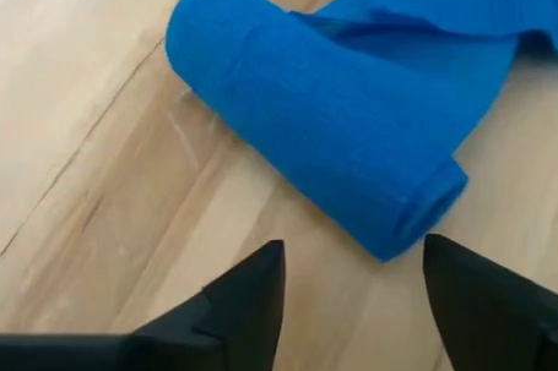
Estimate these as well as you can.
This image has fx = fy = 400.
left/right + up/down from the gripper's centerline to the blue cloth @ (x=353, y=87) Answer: Right by 1 mm, up by 44 mm
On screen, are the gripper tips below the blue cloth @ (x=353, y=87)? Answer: Yes
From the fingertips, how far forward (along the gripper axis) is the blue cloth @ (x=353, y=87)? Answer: 19 mm
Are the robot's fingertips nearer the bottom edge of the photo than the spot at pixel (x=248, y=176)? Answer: Yes
